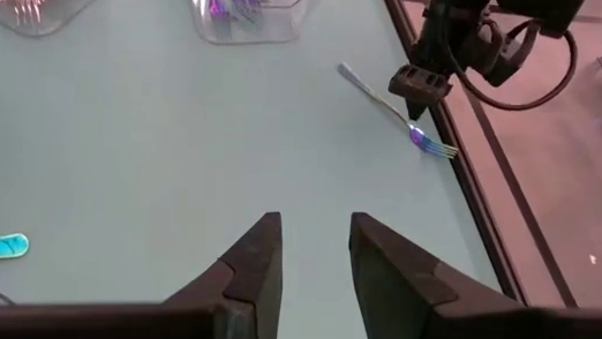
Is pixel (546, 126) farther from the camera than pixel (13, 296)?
yes

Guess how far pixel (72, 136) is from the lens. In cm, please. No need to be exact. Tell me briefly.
Somewhere near 37 cm.

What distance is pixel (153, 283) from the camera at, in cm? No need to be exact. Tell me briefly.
It's roughly 35 cm from the lens.

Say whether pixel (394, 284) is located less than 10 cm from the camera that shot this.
yes

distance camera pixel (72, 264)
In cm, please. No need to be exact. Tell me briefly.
That's 33 cm.

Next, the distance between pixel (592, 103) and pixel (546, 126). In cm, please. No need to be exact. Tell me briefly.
It's about 54 cm.

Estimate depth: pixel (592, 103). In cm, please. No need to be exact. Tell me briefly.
Somewhere near 242 cm.

